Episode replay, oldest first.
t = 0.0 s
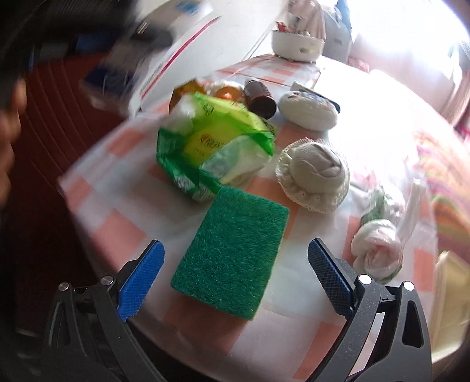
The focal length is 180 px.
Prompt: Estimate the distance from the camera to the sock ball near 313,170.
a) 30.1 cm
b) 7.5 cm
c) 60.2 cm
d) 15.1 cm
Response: d

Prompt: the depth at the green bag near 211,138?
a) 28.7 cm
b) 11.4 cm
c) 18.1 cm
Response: c

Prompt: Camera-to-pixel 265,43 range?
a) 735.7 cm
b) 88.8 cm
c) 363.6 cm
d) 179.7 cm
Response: b

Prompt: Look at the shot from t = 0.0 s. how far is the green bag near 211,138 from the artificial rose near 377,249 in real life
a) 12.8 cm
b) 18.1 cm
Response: b

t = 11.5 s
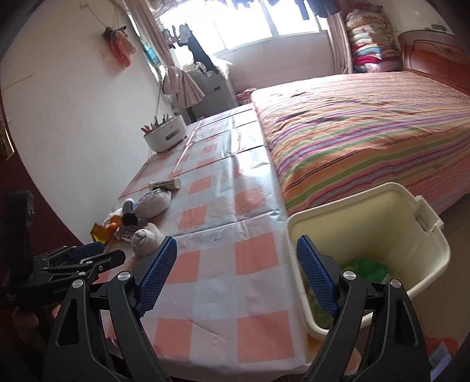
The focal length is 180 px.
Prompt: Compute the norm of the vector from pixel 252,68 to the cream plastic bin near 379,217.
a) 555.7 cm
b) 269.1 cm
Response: b

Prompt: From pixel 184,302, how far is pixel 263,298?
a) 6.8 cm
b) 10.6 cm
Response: b

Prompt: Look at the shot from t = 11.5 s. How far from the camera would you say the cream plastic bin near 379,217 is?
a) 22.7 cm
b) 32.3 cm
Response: a

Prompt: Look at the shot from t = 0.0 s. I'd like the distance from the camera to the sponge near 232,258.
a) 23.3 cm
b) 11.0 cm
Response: b

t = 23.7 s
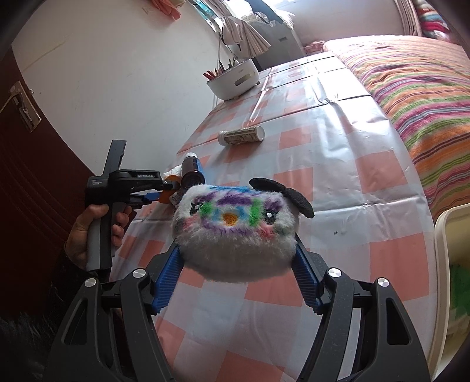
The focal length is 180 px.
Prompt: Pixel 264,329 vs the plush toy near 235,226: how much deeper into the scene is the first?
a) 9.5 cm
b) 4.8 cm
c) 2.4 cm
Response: c

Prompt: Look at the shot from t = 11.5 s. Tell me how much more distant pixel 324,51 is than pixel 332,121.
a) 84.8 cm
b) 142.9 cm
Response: b

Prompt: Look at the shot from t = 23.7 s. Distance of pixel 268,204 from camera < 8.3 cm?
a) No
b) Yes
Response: a

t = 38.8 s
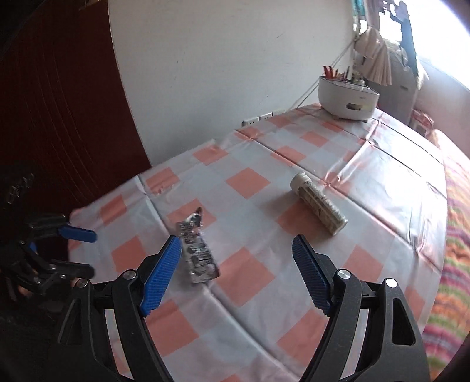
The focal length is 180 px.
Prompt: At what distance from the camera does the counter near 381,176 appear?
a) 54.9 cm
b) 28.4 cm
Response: b

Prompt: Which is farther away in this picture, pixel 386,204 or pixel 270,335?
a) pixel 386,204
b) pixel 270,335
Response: a

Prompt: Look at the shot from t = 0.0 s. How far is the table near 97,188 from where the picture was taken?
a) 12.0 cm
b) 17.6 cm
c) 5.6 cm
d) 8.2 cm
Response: b

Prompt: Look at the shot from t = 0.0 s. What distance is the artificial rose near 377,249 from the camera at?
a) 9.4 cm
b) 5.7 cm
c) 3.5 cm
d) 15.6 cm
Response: a

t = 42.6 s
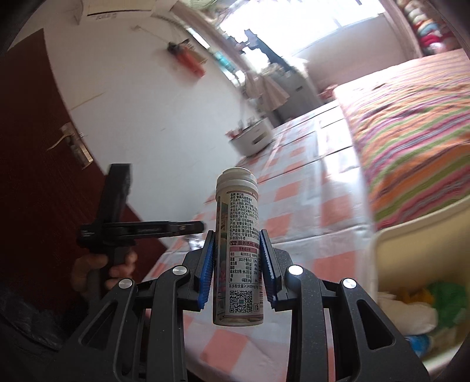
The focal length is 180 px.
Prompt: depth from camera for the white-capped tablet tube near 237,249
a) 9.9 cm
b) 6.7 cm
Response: a

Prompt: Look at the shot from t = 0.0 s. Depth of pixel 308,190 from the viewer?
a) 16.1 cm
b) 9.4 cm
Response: a

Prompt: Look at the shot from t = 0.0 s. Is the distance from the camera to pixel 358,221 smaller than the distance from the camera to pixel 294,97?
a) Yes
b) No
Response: a

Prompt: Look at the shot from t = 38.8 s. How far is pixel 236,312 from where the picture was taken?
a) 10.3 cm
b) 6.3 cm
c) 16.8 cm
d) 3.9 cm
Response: c

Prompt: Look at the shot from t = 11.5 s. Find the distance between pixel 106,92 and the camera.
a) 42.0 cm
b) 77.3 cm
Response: b

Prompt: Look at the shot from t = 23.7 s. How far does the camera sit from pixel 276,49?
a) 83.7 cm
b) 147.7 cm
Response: b

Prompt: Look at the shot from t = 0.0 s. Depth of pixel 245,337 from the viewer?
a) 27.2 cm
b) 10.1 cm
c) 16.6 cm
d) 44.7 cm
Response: b

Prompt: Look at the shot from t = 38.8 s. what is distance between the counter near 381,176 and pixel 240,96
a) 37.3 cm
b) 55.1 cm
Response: b

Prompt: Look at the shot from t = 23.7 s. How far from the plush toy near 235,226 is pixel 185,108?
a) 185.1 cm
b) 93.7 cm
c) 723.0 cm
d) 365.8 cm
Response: b

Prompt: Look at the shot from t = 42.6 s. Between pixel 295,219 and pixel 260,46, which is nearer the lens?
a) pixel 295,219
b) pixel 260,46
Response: a

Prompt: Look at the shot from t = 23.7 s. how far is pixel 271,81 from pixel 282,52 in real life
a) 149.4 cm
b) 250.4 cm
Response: a

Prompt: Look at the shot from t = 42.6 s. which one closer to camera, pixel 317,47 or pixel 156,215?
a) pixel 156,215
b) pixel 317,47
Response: a

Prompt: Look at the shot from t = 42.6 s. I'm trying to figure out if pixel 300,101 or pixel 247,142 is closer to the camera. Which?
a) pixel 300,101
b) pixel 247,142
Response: b

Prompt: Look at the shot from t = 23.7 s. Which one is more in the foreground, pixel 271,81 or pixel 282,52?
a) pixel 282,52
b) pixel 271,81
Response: b

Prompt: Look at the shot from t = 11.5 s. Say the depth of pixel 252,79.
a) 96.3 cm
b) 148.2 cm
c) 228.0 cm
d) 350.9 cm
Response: c

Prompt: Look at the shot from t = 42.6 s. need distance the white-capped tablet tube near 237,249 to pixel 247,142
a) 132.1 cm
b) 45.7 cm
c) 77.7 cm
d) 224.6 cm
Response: c

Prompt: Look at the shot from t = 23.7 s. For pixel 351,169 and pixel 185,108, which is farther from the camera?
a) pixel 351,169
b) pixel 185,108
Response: b

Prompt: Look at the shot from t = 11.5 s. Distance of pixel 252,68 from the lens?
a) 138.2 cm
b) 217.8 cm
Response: b

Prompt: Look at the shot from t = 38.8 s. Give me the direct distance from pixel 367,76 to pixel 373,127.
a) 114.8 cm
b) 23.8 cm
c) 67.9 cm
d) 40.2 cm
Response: a

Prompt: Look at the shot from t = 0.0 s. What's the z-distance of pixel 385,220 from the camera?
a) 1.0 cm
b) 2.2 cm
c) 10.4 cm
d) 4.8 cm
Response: c

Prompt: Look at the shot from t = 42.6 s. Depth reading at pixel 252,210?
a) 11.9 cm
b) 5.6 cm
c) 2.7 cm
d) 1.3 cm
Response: a

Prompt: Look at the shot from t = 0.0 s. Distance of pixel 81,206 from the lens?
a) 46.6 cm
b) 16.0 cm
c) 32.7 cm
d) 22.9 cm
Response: b

